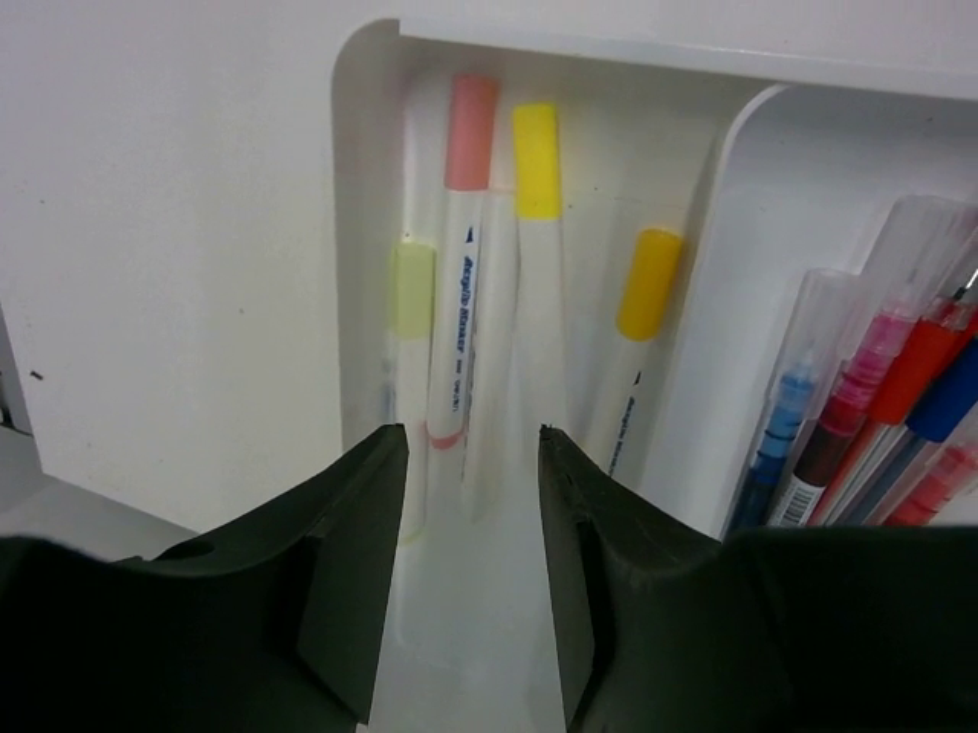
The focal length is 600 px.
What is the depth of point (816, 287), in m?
0.16
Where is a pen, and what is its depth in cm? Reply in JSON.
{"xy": [657, 248], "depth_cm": 16.8}
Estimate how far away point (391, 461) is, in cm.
12.8
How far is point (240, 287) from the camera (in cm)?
22.6
